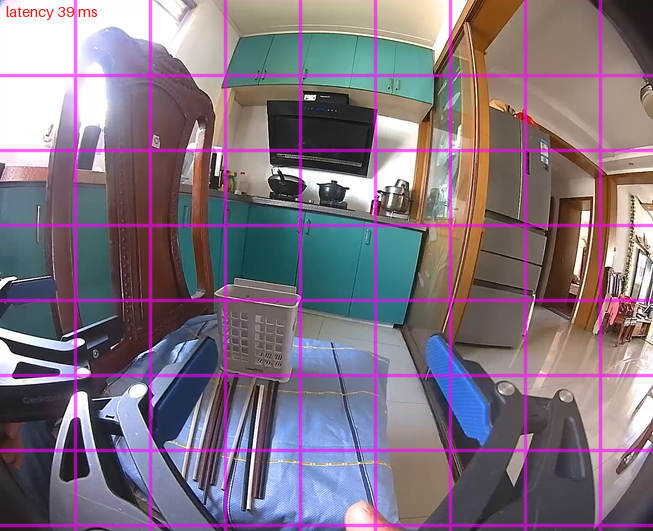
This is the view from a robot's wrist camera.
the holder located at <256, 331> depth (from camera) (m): 0.4
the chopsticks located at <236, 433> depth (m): 0.3
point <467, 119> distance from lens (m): 1.0
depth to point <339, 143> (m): 1.9
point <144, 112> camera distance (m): 0.3
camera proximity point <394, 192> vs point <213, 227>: point <213, 227>
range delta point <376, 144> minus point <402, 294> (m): 0.3
